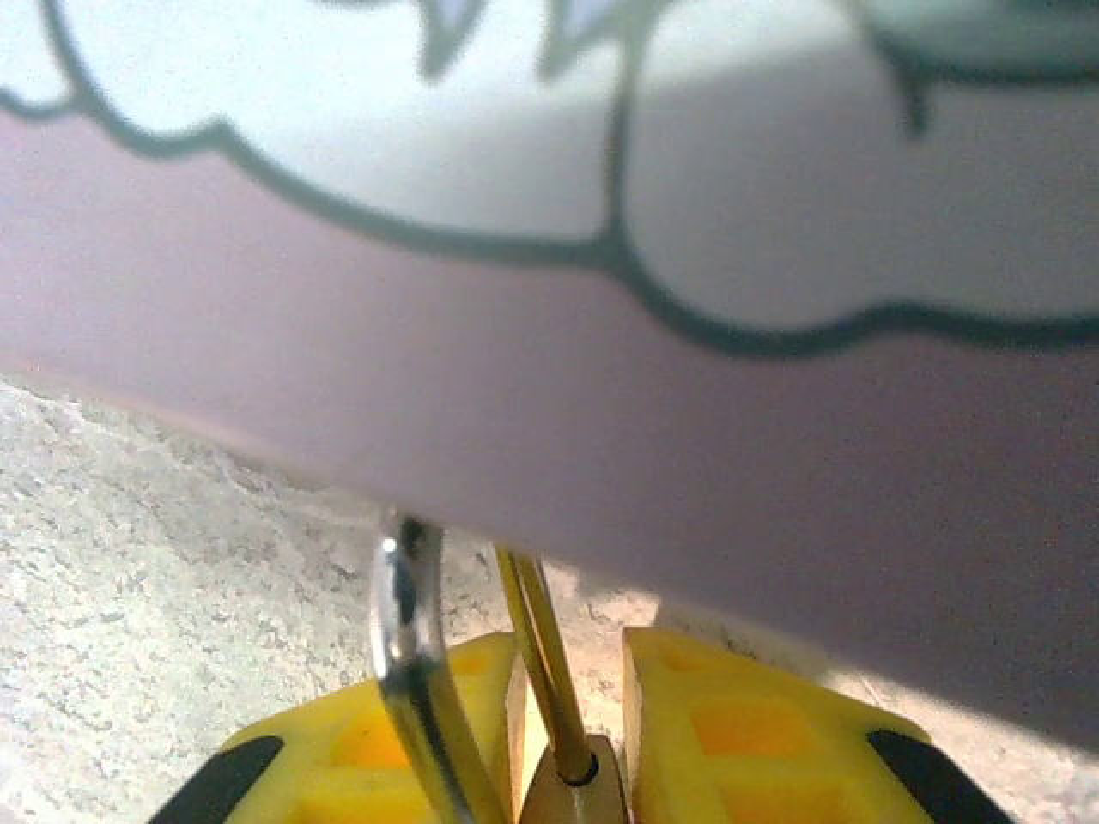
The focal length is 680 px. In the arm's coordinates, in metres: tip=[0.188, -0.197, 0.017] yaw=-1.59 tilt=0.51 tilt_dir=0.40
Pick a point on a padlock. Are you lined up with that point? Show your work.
Padlock: pixel (576, 793)
Where the gripper would land: (567, 666)
Error right in the image ≈ 0.002 m
Error up in the image ≈ -0.013 m
Image right, in the arm's axes = (cos(yaw), sin(yaw)) = (cos(-1.59), sin(-1.59)) = (-0.019, -1.000)
Image up, in the arm's axes = (-sin(yaw), cos(yaw)) = (1.000, -0.019)
Move = error right × image right + error up × image up = 0.002 × (-0.019, -1.000) + (-0.013) × (1.000, -0.019) = (-0.013, -0.002) m
Goal = tip + move = (0.188, -0.197) + (-0.013, -0.002) = (0.175, -0.199) m
Length of the move = √((-0.013)² + (-0.002)²) = 0.013 m
Lined up (within 0.02 m)? 0.013 < 0.02, so yes
